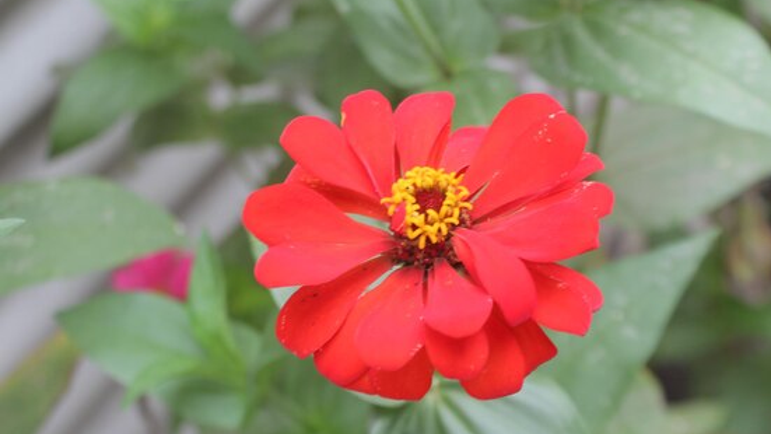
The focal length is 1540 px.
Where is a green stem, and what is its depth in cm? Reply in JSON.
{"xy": [414, 17], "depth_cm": 36.5}
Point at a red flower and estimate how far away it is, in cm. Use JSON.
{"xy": [431, 242], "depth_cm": 27.8}
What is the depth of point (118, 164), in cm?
47.5
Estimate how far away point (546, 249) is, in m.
0.262
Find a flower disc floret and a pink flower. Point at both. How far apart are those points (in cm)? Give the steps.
Flower disc floret: at (428, 203), depth ≈ 27.8 cm
Pink flower: at (157, 273), depth ≈ 42.3 cm
Difference in the image plane ≈ 7.8 cm
Depth difference = 42.3 − 27.8 = 14.5 cm
Total distance = √(difference in the image plane² + depth difference²) = √(7.8² + 14.5²) = 16.5 cm
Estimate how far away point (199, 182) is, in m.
0.518
